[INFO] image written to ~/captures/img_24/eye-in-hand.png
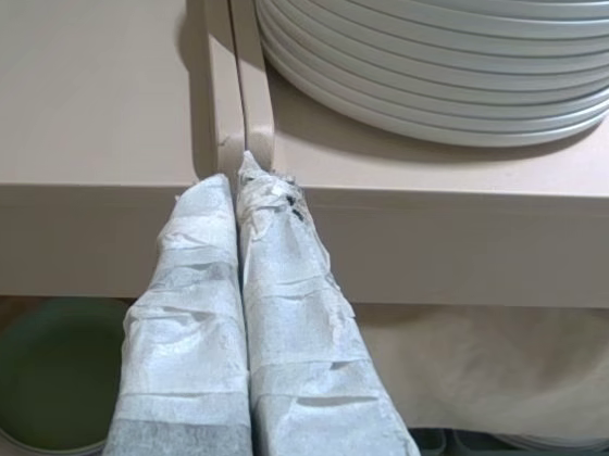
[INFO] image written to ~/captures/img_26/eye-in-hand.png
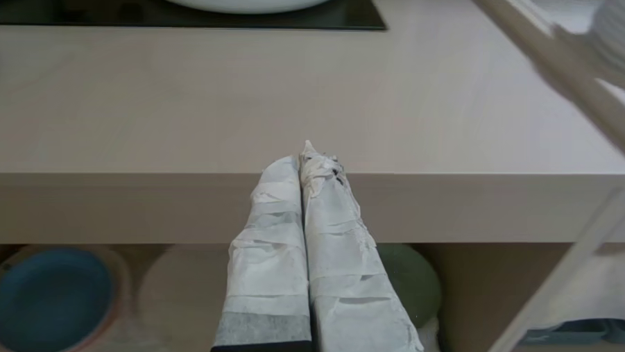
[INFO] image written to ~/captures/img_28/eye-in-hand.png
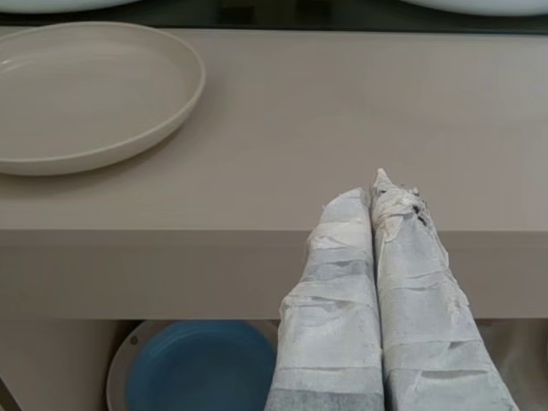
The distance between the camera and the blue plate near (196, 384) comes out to 71.5 cm.
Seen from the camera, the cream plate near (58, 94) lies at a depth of 45.0 cm.
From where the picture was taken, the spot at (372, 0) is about 57.4 cm away.
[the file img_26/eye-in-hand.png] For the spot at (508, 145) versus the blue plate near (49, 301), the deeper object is the blue plate near (49, 301).
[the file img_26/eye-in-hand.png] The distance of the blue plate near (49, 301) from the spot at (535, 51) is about 76.6 cm.
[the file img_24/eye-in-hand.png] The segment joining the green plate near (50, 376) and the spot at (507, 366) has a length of 43.9 cm.
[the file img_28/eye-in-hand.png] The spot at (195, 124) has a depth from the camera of 42.0 cm.
